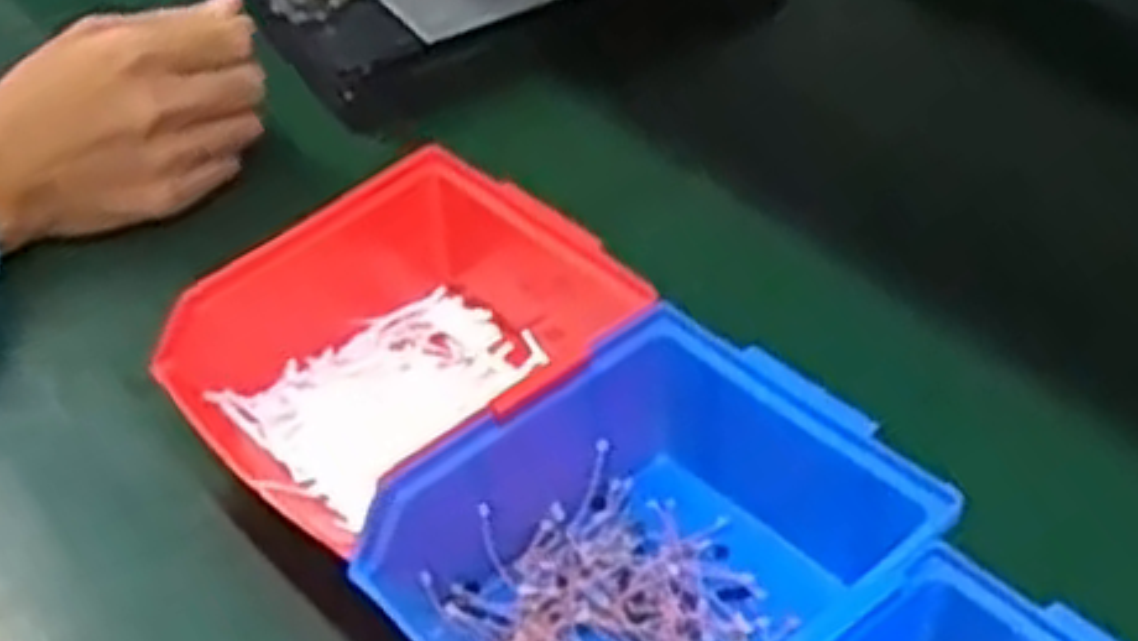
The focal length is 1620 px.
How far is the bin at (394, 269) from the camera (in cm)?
57.6
